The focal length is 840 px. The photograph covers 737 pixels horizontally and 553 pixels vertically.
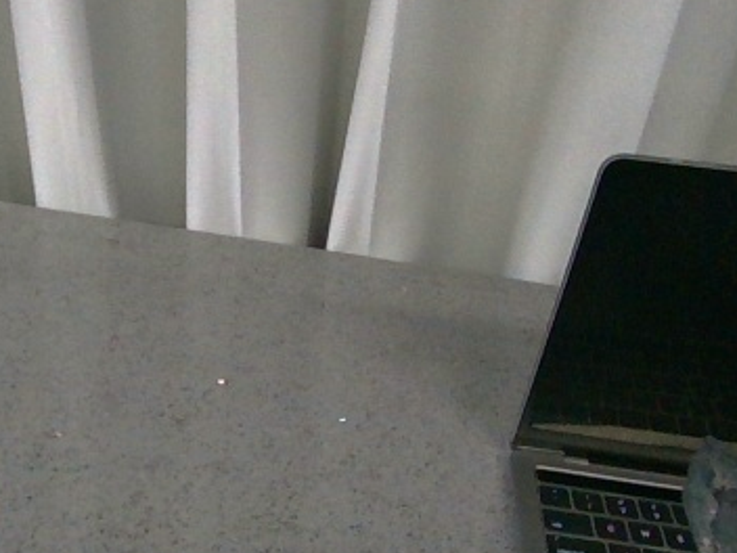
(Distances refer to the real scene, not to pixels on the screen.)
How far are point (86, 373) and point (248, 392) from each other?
0.11 metres

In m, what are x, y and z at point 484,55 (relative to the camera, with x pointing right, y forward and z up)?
(0.087, 0.658, 0.168)

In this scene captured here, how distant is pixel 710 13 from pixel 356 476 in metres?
0.39

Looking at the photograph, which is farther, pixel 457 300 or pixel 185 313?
pixel 457 300

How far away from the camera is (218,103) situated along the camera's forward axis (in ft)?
2.15

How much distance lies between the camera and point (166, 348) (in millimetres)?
578

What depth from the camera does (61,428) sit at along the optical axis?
0.49 m

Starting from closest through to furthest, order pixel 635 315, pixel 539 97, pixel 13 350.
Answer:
pixel 635 315 < pixel 13 350 < pixel 539 97

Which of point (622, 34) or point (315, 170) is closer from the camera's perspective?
point (622, 34)

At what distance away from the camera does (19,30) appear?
0.65 m

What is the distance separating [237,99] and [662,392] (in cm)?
36.9

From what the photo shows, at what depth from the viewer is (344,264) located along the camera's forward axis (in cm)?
71.5

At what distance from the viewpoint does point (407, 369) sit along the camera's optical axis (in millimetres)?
597

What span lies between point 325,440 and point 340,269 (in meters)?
0.22

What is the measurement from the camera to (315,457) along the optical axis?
0.50 m

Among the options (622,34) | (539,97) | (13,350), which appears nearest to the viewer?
(13,350)

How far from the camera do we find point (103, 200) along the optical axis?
0.72 m

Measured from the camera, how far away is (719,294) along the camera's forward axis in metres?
0.45

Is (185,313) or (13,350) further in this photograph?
(185,313)

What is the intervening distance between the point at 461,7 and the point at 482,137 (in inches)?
4.60

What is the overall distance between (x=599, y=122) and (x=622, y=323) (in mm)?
234

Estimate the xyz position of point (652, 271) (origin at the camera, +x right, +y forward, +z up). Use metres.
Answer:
(0.141, 0.443, 0.002)

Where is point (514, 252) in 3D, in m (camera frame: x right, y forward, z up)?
(0.122, 0.742, 0.020)
